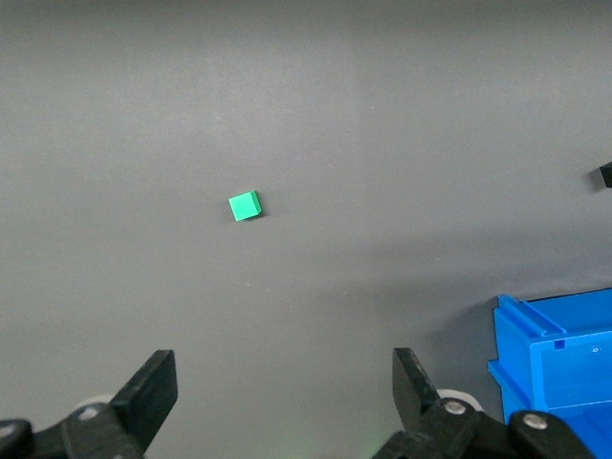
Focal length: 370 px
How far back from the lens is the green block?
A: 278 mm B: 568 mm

B

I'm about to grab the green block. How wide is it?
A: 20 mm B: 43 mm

B

